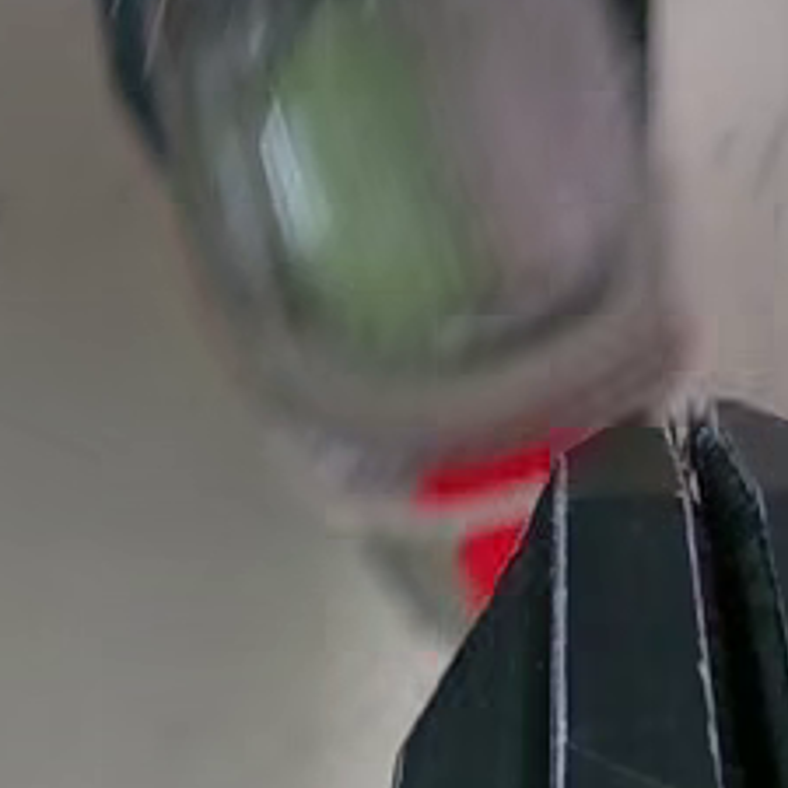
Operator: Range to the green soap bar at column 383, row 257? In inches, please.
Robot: 5.0 in.
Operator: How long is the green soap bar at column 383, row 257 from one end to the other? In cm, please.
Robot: 3.3 cm.
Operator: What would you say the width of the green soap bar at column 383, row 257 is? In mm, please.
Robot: 16 mm.
